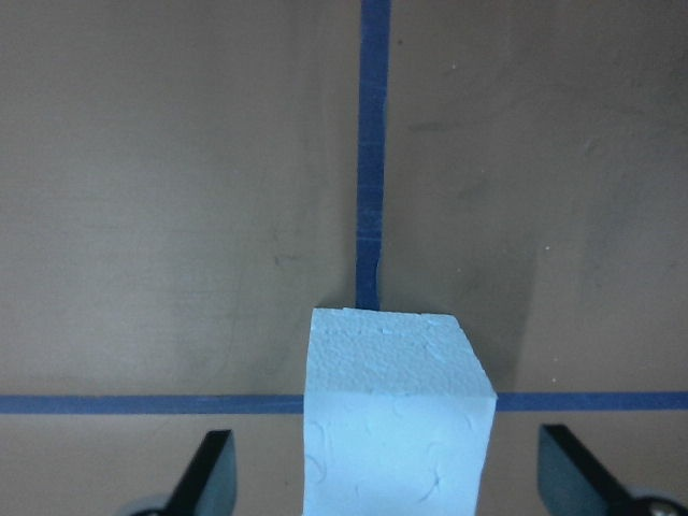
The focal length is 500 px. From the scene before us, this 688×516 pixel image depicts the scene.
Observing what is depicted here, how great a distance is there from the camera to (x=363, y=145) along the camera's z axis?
0.597 ft

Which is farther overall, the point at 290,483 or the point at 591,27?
the point at 290,483

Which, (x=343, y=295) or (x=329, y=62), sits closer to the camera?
(x=329, y=62)

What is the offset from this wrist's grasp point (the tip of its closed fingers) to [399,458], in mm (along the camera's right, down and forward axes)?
(5, 6, -2)

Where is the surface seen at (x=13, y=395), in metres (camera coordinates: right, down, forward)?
(-0.144, 0.059, 0.215)

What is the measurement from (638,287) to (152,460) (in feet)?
0.736

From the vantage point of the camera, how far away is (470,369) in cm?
16.6

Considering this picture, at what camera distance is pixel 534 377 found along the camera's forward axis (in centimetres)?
21.8

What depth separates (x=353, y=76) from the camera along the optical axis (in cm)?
17.4

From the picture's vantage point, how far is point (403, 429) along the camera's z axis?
15.4 cm

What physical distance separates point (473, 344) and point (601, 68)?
11.5cm

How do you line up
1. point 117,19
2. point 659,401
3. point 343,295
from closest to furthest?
1. point 117,19
2. point 343,295
3. point 659,401

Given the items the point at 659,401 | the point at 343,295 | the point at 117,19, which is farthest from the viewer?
the point at 659,401

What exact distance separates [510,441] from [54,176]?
22.0 centimetres

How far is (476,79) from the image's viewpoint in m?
0.175

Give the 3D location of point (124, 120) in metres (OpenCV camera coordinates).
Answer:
(-0.079, -0.049, 0.177)

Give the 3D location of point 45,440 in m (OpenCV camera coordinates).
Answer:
(-0.135, 0.082, 0.223)

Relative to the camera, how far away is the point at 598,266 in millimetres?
200

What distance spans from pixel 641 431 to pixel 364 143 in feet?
0.601

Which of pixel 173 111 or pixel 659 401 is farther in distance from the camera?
pixel 659 401

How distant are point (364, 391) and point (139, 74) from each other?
131 millimetres

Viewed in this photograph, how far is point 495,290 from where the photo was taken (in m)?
0.203

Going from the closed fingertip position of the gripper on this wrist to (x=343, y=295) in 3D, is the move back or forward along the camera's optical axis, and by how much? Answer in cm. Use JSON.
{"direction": "forward", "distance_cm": 4.2}

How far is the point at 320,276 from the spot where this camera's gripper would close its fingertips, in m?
0.067

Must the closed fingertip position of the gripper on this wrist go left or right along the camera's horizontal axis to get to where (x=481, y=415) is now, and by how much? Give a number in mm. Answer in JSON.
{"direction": "right", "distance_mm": 29}

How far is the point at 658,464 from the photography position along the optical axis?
23.6 cm
